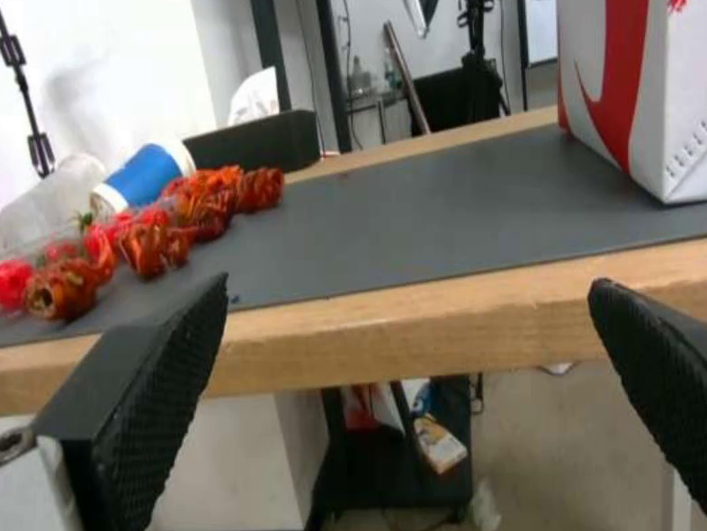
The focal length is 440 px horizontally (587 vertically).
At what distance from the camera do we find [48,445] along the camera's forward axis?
0.233 feet

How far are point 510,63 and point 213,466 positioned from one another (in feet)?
6.97

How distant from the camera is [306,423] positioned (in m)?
1.22

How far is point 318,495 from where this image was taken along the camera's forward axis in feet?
3.93

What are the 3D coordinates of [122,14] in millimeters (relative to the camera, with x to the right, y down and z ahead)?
(-463, -378, 892)

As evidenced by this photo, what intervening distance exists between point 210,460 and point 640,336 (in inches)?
48.28

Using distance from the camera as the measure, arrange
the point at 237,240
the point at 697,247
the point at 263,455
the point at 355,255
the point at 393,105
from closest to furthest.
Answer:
the point at 697,247, the point at 355,255, the point at 237,240, the point at 263,455, the point at 393,105

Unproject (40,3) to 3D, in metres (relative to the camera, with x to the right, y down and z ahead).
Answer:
(-0.652, -0.411, 0.933)

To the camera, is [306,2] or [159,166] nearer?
[159,166]

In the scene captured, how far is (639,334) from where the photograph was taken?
0.321ft

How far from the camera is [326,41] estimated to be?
1.40 m

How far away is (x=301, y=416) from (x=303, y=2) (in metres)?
0.88

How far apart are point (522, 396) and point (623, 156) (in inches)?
51.09

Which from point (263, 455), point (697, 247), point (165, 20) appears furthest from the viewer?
point (263, 455)

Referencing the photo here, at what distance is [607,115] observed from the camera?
26.2cm

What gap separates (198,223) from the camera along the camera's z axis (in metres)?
0.41

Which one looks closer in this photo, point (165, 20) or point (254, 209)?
point (254, 209)

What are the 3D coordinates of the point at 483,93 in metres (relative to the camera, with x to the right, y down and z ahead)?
(0.613, -0.610, 2.037)

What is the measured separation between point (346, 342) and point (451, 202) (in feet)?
0.52

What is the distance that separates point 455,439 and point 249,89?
33.70 inches

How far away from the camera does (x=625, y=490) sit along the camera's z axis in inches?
41.17

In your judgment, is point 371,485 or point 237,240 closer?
point 237,240

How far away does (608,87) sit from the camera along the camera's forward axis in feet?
0.84
